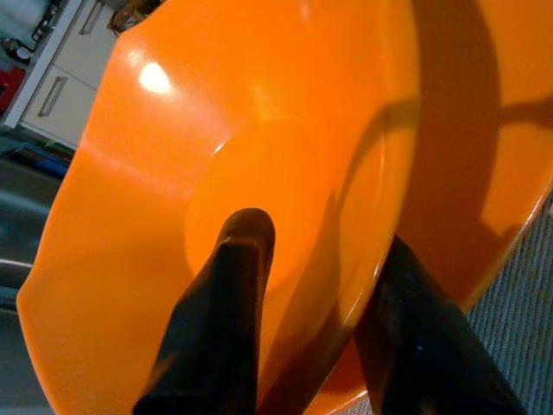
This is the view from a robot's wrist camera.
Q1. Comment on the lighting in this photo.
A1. Bright light leaves a glossy highlight on the orange surface and casts distinct shadows across it.

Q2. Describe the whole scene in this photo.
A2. Two shiny orange bowl-like dishes with angular rims fill most of the view, and the dark fingers of a gripper reach in from the bottom, on either side of the nearer dish's wall. Pale cabinet drawers with metal handles appear tilted in the upper left, and a gray textured surface shows at the lower right.

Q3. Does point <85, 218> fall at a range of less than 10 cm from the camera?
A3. No

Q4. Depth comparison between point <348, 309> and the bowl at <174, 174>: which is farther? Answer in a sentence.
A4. The bowl at <174, 174> is more distant.

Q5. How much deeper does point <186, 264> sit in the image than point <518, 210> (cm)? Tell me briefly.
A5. 12.4 cm more distance.

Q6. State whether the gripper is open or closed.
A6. The gripper's fingers are apart, with the wall of an orange dish between them.

